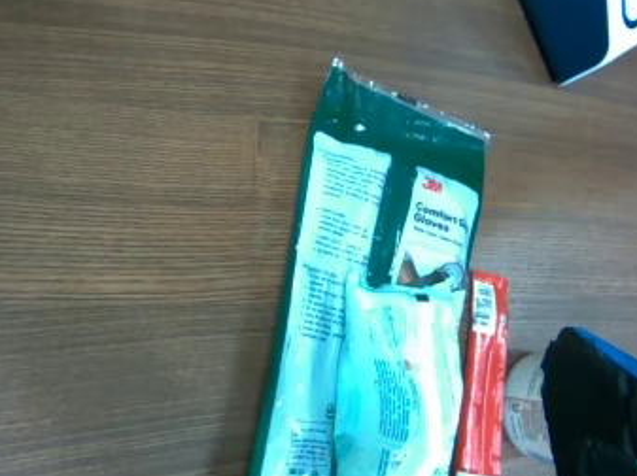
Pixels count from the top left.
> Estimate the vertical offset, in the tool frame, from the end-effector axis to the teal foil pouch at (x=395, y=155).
Down by 9.4cm.
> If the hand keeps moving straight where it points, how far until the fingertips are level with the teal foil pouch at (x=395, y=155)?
Roughly 26.3cm.
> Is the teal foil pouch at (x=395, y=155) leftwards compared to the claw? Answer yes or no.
No
